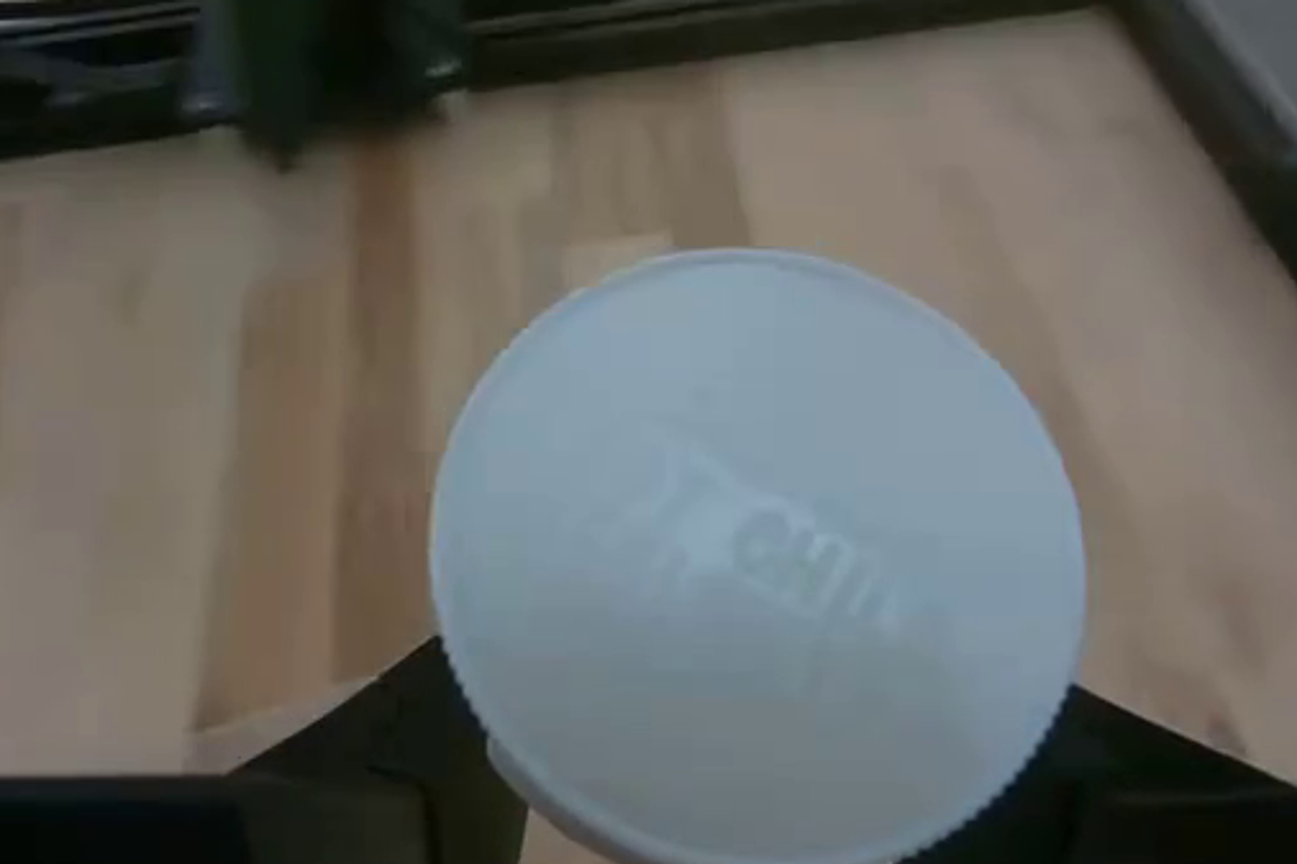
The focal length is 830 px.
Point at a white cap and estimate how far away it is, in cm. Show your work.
Location: (760, 539)
Endpoints: (431, 565), (1082, 565)
Size in pixels = 1082 - 431 = 651 px
Real size ~ 4.9 cm
Depth = focal length * real size / size in pixels = 830 * 4.9 / 651 = 6.2 cm
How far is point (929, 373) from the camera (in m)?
0.07
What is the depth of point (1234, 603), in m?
0.25
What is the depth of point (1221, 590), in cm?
25.5
